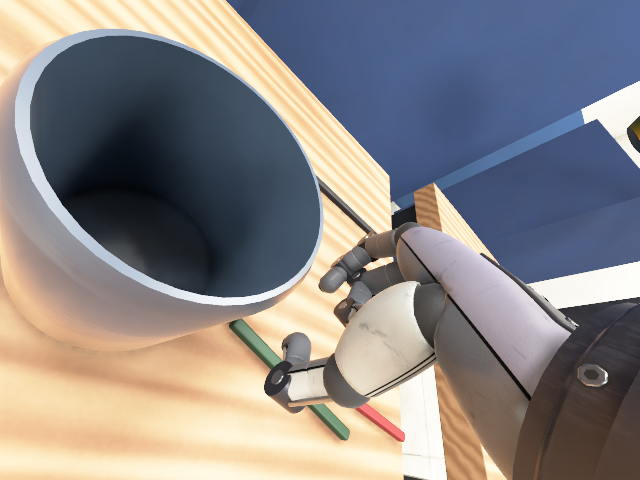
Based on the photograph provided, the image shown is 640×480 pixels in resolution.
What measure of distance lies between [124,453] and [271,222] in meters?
0.125

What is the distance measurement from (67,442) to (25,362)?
0.122 ft

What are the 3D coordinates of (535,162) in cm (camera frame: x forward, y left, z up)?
(114.3, -90.8, 32.6)

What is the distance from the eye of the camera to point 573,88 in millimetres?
1007

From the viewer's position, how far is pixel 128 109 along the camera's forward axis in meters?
0.105

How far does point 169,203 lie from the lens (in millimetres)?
173

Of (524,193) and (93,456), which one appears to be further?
(524,193)

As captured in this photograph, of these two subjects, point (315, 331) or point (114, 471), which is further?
point (315, 331)

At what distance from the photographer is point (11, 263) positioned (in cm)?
8.0

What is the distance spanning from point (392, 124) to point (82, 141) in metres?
1.263

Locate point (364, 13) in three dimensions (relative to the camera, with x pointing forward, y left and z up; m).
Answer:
(0.899, -0.147, 0.751)

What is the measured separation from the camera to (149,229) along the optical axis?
0.159 m

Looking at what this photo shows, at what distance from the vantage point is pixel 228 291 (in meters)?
0.140

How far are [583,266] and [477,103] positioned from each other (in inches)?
33.01

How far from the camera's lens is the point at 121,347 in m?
0.116

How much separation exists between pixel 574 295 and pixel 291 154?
9.796ft

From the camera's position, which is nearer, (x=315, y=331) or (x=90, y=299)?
(x=90, y=299)

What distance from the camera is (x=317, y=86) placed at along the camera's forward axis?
3.630ft

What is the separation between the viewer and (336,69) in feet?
3.435

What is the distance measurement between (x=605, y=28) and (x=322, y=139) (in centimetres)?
116.8

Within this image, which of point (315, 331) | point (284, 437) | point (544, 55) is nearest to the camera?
point (284, 437)

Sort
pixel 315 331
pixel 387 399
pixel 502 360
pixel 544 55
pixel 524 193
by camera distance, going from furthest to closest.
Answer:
pixel 524 193 → pixel 544 55 → pixel 387 399 → pixel 315 331 → pixel 502 360

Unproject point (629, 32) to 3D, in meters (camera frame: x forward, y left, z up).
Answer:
(0.862, -0.983, 0.659)
